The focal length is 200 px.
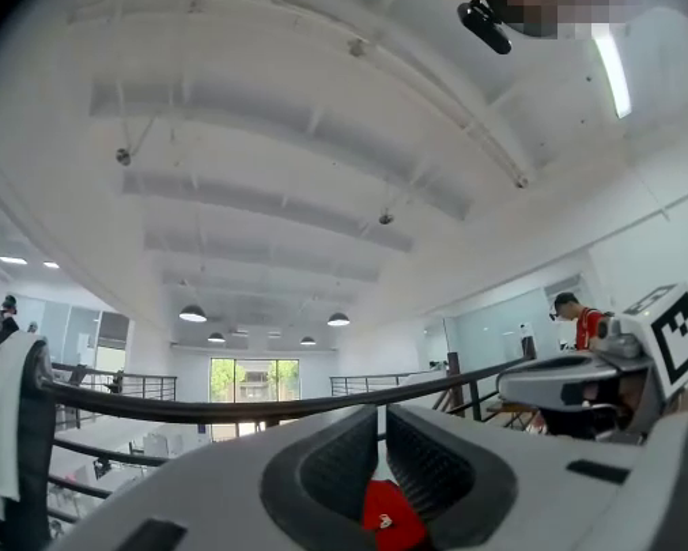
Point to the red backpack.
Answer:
[388, 525]

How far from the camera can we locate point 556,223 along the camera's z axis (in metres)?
1.892

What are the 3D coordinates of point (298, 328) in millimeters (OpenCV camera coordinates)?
(-1748, 1966, 7575)

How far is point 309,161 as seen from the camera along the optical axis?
2.770 meters

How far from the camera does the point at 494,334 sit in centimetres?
408.6

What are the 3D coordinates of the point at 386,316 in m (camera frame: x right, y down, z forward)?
(1.099, 1.055, 5.146)

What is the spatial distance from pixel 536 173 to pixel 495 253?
1.416 m

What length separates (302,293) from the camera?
6.112 metres

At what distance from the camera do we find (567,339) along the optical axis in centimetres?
279.2

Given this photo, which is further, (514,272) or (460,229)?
(460,229)

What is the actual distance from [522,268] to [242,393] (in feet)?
29.345

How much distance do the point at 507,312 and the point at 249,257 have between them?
20.253 feet

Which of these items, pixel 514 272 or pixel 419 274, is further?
pixel 419 274

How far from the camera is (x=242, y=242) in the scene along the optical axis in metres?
4.369

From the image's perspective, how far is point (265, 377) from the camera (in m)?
7.166

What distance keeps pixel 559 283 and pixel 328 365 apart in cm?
775.5

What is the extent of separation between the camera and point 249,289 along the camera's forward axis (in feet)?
18.329
